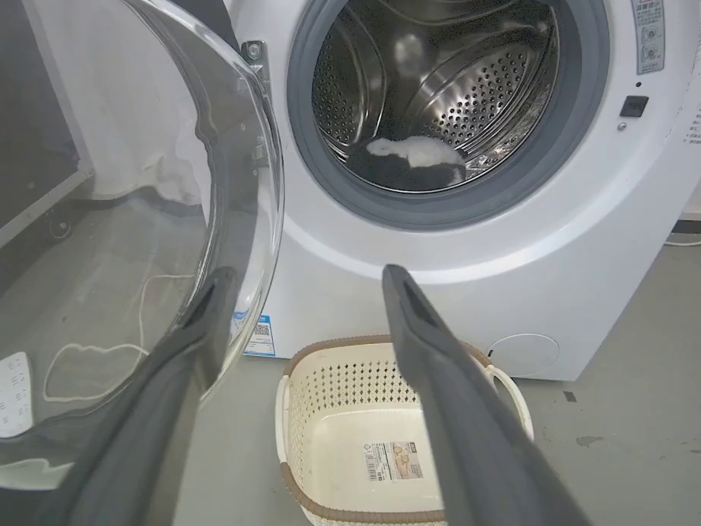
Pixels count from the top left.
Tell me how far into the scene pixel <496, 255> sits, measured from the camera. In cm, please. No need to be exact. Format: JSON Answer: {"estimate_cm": 53}
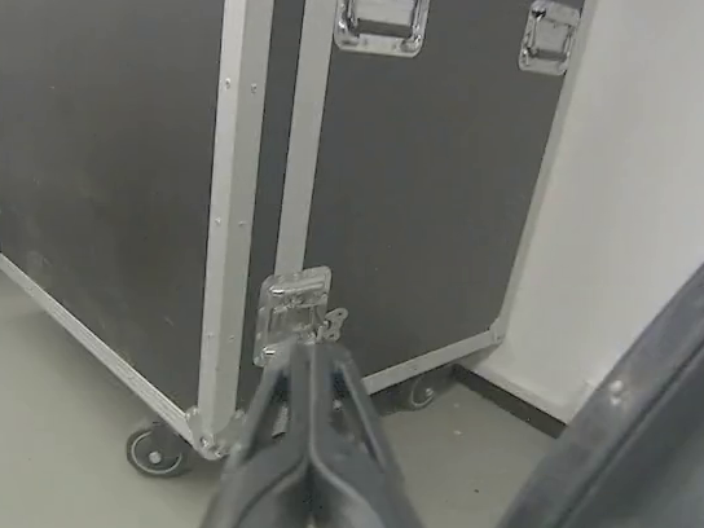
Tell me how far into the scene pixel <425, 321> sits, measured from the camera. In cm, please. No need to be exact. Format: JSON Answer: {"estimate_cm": 108}
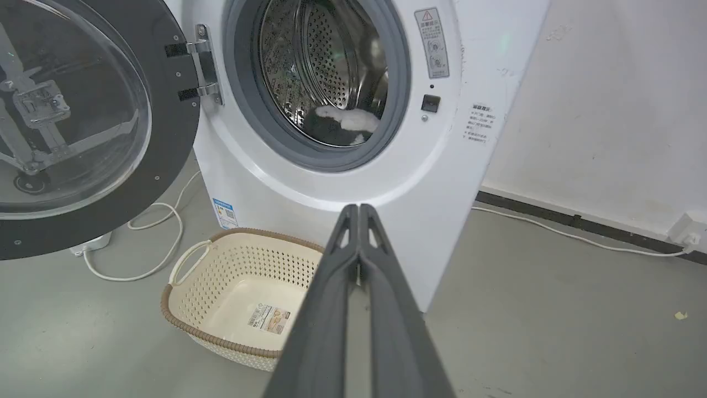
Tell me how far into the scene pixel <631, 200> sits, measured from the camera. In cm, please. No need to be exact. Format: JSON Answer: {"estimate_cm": 77}
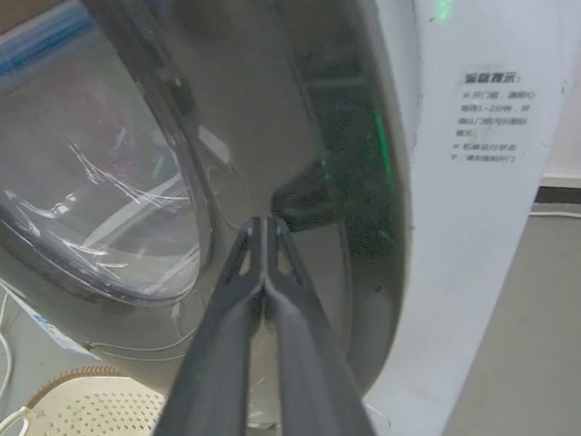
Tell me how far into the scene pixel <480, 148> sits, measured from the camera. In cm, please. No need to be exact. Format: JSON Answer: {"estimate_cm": 19}
